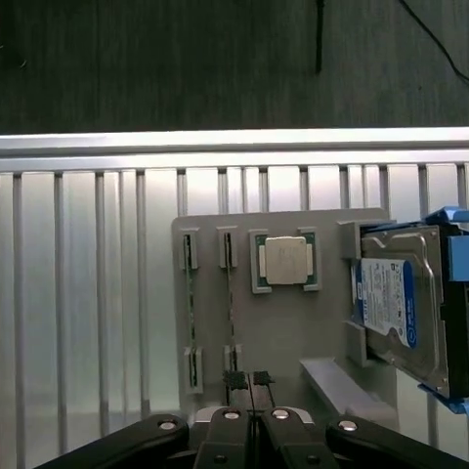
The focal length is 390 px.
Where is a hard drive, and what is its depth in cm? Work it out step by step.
Position in the image: (417, 274)
Endpoints: (417, 223), (418, 380)
Size in pixels = √((418 − 417)² + (380 − 223)²) = 157 px
Physical size ≈ 10.2 cm
Distance from the camera = focal length × physical size ÷ size in pixels = 390 × 10.2 ÷ 157 = 25.3 cm
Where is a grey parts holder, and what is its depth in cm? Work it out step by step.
Position in the image: (289, 322)
Endpoints: (177, 321), (351, 312)
Size in pixels = √((351 − 177)² + (321 − 312)²) = 174 px
Physical size ≈ 16.6 cm
Distance from the camera = focal length × physical size ÷ size in pixels = 390 × 16.6 ÷ 174 = 37.2 cm
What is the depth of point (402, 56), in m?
1.28
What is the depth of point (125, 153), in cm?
37.8
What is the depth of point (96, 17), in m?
1.23
